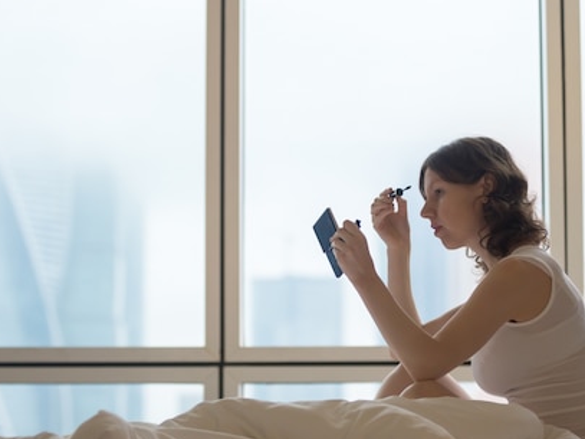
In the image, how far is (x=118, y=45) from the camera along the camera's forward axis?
398 centimetres

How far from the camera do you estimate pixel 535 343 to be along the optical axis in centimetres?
202

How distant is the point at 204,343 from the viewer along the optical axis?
3.81m

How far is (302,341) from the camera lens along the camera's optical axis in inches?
150

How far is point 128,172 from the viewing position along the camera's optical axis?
12.9ft

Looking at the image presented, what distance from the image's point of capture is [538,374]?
2012 mm

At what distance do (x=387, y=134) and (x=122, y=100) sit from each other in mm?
1025

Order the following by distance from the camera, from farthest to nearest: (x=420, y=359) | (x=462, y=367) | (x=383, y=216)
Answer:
1. (x=462, y=367)
2. (x=383, y=216)
3. (x=420, y=359)

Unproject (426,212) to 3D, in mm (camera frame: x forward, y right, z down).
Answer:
(2357, 311, -17)

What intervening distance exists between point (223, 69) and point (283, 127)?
12.3 inches

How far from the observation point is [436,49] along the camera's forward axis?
391 centimetres

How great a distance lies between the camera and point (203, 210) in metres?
3.90

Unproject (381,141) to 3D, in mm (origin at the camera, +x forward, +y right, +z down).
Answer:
(3894, 341, -297)

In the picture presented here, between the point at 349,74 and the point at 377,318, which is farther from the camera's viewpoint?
the point at 349,74

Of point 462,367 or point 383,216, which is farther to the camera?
point 462,367

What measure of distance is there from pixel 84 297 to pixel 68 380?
1.04 feet

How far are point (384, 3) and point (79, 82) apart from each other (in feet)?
3.98

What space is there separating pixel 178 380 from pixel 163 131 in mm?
948

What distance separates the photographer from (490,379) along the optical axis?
2.11m

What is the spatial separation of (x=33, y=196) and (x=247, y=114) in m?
0.88

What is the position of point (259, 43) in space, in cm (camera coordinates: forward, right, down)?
(394, -13, -67)

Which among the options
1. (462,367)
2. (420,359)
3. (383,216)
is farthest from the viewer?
(462,367)
